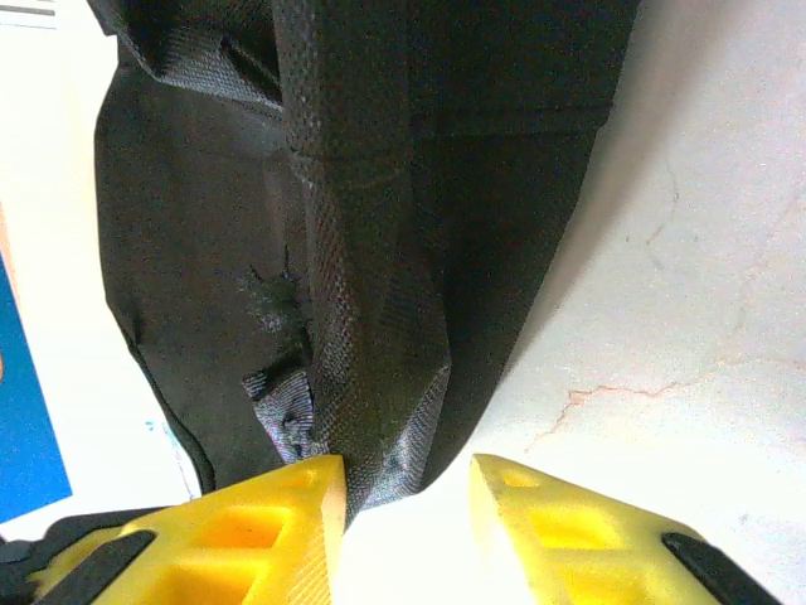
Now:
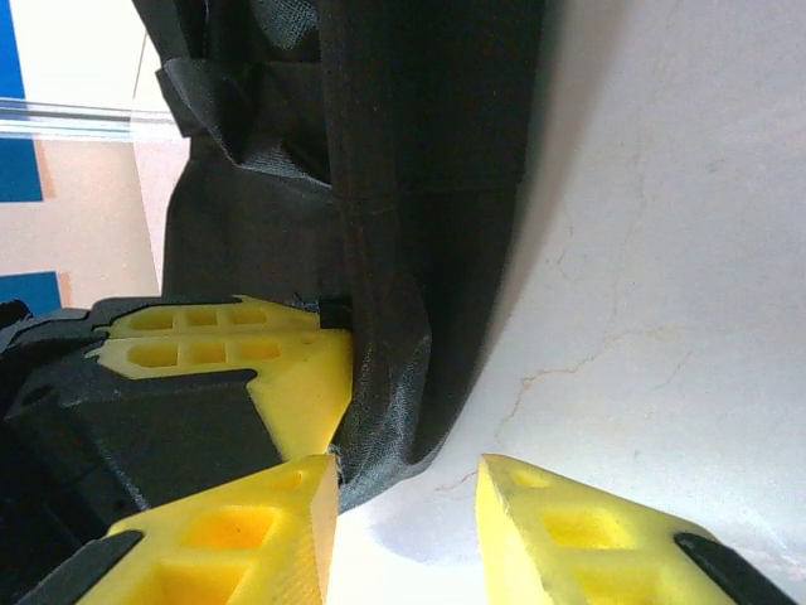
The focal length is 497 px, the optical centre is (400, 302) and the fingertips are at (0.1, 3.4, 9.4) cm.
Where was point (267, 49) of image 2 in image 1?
out of view
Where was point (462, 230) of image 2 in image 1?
[508, 193]
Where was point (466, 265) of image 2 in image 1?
[509, 242]
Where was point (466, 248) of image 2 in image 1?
[511, 220]
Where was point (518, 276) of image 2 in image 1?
[578, 256]
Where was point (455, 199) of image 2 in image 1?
[500, 145]
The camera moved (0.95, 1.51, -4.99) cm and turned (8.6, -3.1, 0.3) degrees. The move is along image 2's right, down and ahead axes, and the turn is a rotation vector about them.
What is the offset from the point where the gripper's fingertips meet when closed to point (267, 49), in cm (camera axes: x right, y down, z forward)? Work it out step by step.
In image 1: out of view, so can't triangulate
Depth by eye ≈ 20.9 cm
Right of the camera = (x - centre x) × depth / focal length = (267 - 400) × 20.9 / 497 = -5.6 cm
Down from the camera = (y - centre y) × depth / focal length = (49 - 302) × 20.9 / 497 = -10.6 cm
From the fingertips = (right, down, depth) - fingertips = (-5.6, -10.6, 20.9) - (0.1, 3.4, 9.4) = (-5.7, -14.0, 11.5) cm
Is that point where the fingertips would close? no
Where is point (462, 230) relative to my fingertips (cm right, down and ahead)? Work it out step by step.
In image 1: (508, 193)
Lens distortion: small
With the camera's turn undone = (508, 193) rotated by (-8.6, 3.1, -0.3) degrees = (534, 268)
Parallax in x = 534 - 462 = 72 px
Pixels from centre = 534 - 400 = 134 px
Depth = (focal length × move right - pixels from centre × move ahead) / parallax = (497 × 0.95 - 134 × (-4.99)) / 72 = (472.15 - (-668.66)) / 72 = 1140.81 / 72 = 15.8 cm
Right of the camera = (x - centre x) × depth / focal length = (462 - 400) × 15.8 / 497 = 2.0 cm
Down from the camera = (y - centre y) × depth / focal length = (230 - 302) × 15.8 / 497 = -2.3 cm
From the fingertips = (right, down, depth) - fingertips = (2.0, -2.3, 15.8) - (0.1, 3.4, 9.4) = (1.9, -5.7, 6.4) cm
Is that point where the fingertips would close? no
